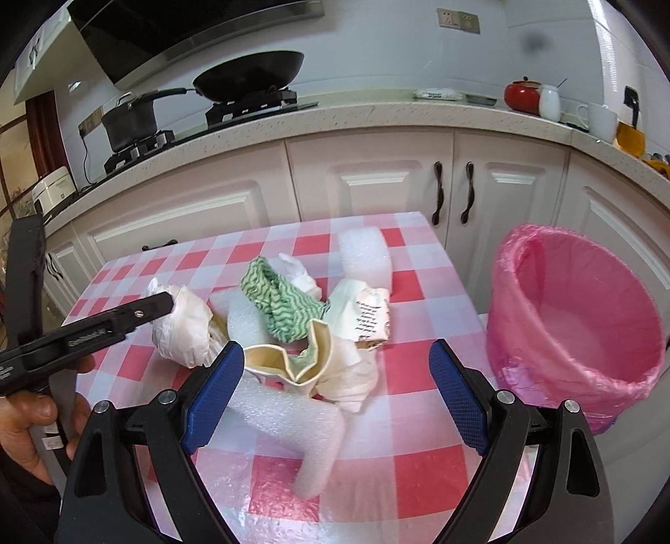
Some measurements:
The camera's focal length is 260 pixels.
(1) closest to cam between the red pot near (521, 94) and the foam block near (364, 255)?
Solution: The foam block.
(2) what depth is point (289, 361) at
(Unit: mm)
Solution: 156 mm.
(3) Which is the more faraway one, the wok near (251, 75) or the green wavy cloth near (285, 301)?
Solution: The wok.
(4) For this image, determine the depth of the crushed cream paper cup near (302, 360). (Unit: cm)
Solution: 15.9 cm.
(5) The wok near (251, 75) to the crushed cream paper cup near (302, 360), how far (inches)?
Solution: 24.5 in.
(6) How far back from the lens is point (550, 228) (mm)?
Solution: 238 mm.
